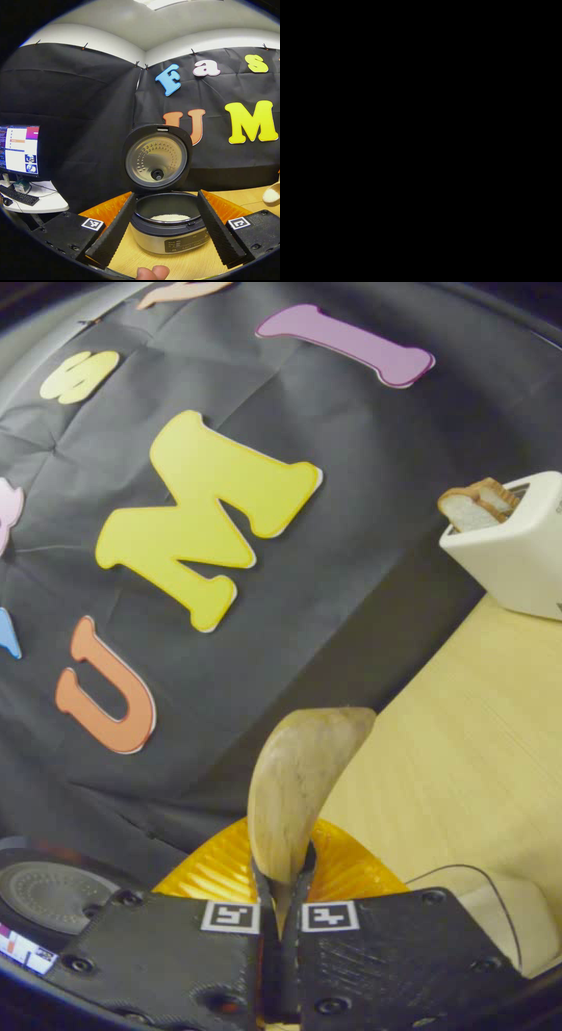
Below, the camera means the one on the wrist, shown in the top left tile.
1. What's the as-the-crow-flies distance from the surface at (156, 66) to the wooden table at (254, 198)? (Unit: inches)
Looks like 58.2 in.
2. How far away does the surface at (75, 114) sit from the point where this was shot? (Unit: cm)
The camera is 80.0 cm from the surface at (75, 114).
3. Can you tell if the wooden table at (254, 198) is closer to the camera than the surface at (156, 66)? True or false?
true
